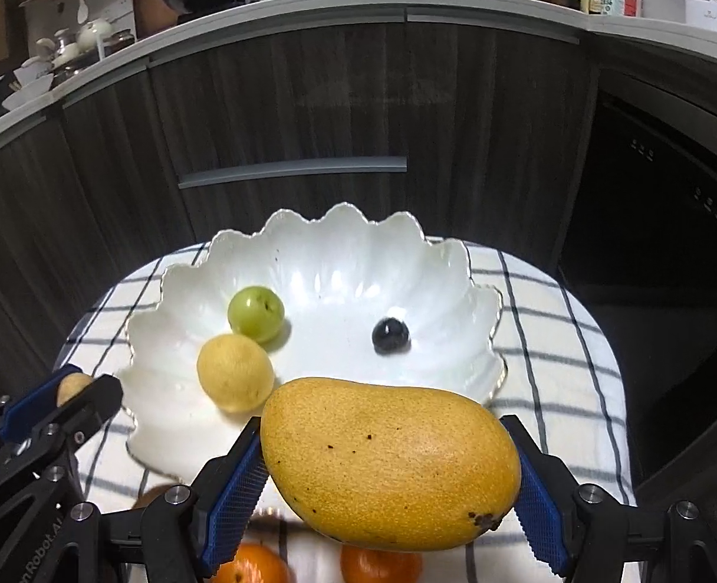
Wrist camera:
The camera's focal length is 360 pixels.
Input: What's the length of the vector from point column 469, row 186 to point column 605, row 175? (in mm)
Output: 314 millimeters
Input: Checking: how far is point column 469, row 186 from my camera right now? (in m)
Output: Its depth is about 0.789 meters.
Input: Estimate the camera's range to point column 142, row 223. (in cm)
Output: 94.2 centimeters from the camera.
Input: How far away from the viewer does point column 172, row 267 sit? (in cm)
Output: Roughly 30.1 centimeters.
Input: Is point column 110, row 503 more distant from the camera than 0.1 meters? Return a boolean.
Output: true
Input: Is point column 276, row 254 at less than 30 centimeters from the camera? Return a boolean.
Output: false
